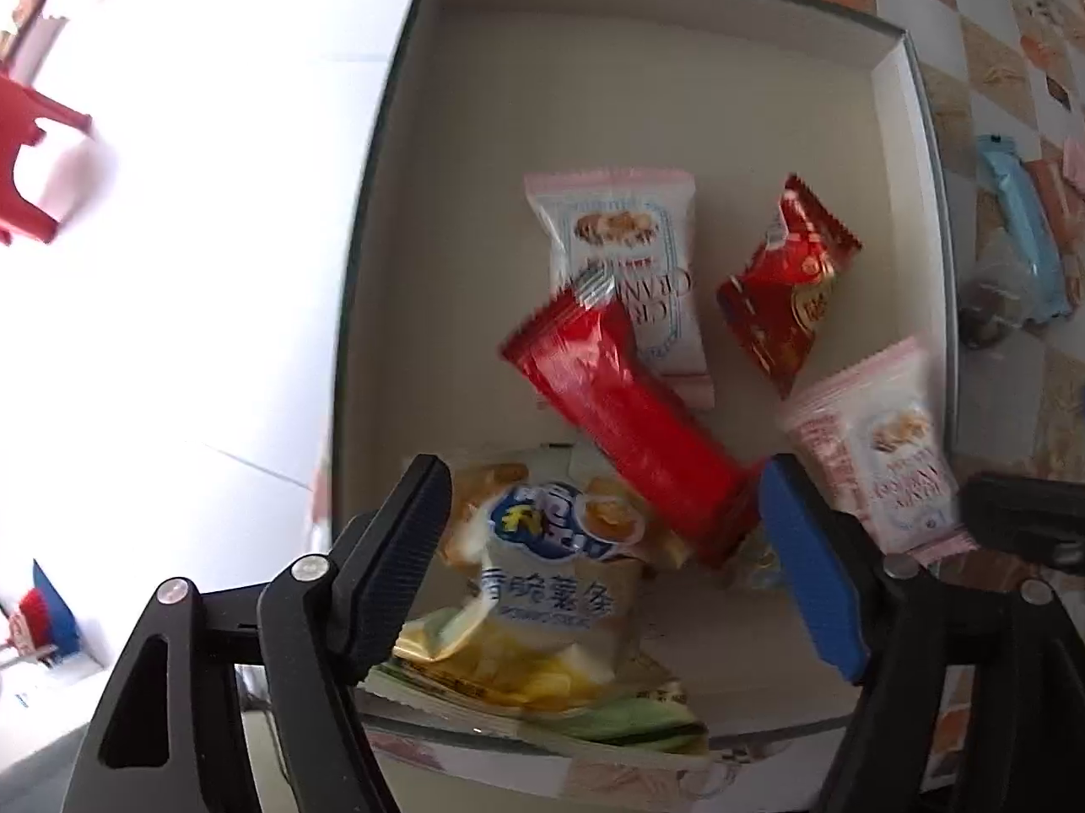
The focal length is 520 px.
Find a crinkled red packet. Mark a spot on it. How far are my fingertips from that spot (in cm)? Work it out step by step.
Where the fingertips would meet: pixel (607, 466), depth ≈ 13.1 cm
Crinkled red packet: pixel (786, 286), depth ≈ 17.3 cm
Forward = object depth − fingertip depth = 17.3 − 13.1 = 4.2 cm
Right of the fingertips ≈ 6.2 cm
Down from the fingertips ≈ -5.0 cm
Straight-line distance = √(forward² + right² + down²) = √(4.2² + 6.2² + (-5.0)²) = 9.0 cm
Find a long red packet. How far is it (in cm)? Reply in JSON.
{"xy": [626, 421], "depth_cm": 14.6}
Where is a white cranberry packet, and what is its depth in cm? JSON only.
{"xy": [626, 252], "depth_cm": 17.1}
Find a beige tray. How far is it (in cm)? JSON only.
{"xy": [660, 50], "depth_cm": 20.9}
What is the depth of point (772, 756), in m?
0.176
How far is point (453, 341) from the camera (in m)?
0.185
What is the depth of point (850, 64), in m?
0.217
